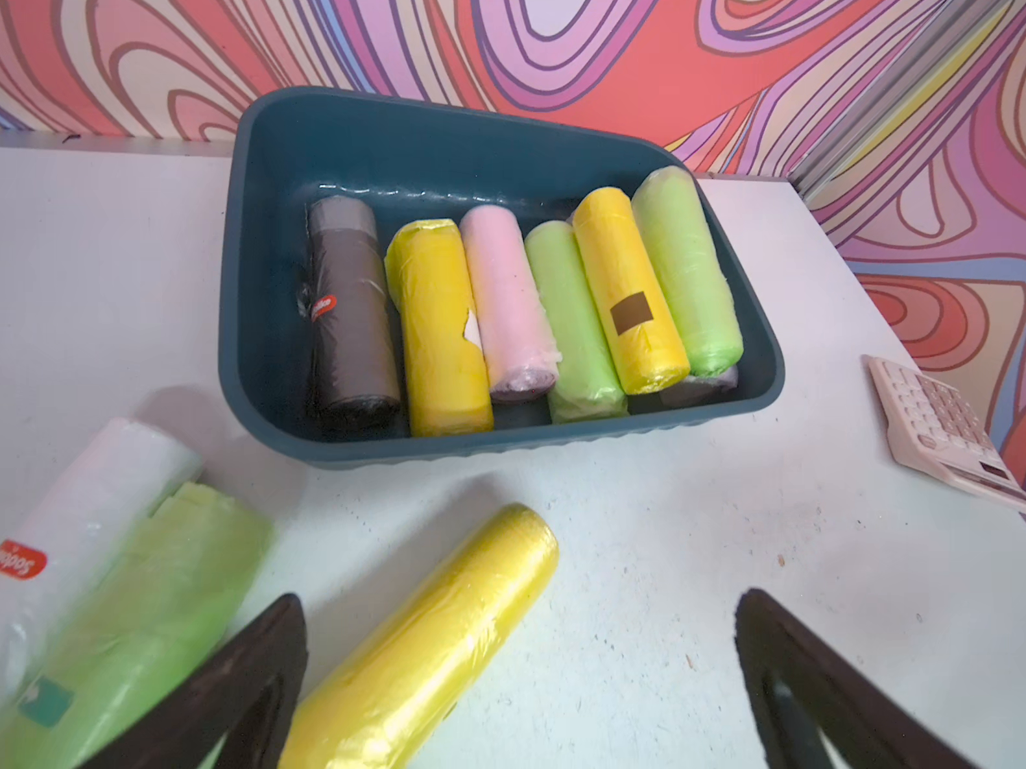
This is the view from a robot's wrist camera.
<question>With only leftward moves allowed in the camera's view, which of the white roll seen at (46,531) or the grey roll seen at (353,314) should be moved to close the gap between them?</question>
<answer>the grey roll</answer>
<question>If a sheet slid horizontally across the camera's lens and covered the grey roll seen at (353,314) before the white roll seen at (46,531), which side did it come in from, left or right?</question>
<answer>right</answer>
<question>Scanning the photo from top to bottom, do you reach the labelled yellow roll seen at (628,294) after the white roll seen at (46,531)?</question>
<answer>no</answer>
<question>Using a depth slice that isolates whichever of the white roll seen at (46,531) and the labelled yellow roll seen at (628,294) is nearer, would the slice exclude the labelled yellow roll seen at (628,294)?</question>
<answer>yes</answer>
